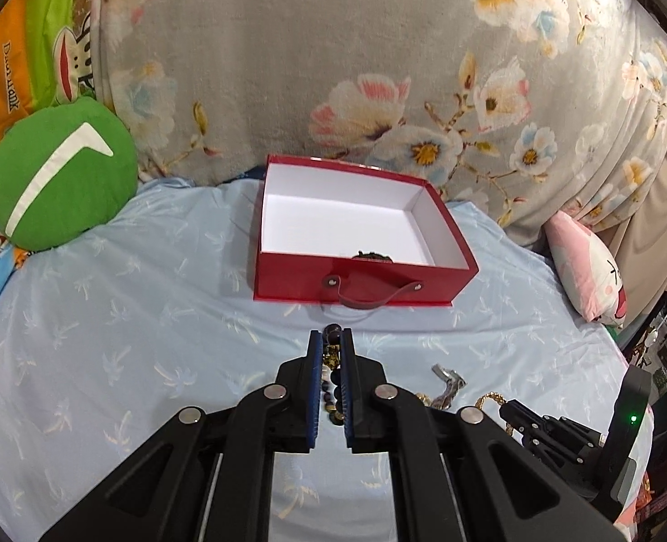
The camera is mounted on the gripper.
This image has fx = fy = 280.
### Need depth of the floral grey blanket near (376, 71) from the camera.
40.0 cm

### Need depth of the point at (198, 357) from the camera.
28.0 cm

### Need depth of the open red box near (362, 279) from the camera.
36.7 cm

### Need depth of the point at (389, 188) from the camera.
54.8 cm

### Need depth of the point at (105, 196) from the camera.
39.8 cm

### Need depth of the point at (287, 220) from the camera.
48.6 cm

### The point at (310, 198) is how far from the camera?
54.3 cm

